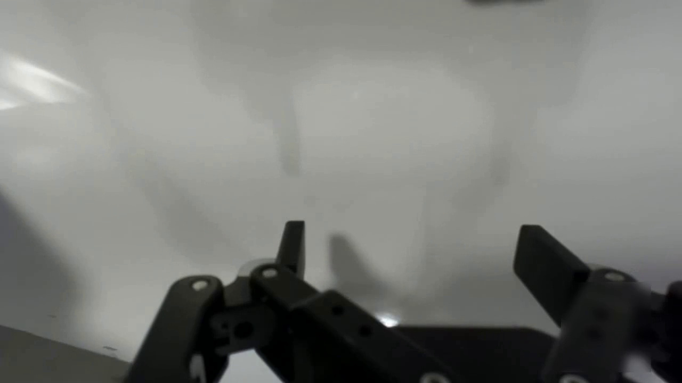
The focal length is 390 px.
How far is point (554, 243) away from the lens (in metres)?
0.138

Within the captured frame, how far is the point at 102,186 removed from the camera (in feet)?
0.617

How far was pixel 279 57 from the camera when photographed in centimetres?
16.7

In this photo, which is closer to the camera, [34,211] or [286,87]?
[286,87]

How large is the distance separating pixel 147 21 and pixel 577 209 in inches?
8.26

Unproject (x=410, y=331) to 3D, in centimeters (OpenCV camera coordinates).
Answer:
(1.6, 3.3, 9.3)

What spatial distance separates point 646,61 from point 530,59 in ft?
0.161

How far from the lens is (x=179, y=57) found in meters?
0.168

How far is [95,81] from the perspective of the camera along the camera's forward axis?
0.565 feet

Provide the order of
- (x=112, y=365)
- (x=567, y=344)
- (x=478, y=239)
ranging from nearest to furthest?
(x=567, y=344)
(x=478, y=239)
(x=112, y=365)

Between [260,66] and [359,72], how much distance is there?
4.3 centimetres

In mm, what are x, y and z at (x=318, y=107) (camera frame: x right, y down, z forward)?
(-10, -38, 174)

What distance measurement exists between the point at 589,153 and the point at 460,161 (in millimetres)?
58

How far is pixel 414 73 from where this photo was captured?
6.61 inches

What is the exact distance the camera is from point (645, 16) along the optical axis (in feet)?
0.525

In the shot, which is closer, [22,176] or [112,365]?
[22,176]

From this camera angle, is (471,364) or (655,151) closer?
(471,364)

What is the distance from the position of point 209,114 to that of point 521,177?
0.145 metres

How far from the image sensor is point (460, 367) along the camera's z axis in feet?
0.266

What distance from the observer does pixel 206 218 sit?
19.2 cm

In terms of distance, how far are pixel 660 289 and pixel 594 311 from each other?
0.146 metres

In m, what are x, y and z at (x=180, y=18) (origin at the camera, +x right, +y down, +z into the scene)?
(-0.067, -0.073, 0.163)

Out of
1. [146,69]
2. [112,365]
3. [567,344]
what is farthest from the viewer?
[112,365]
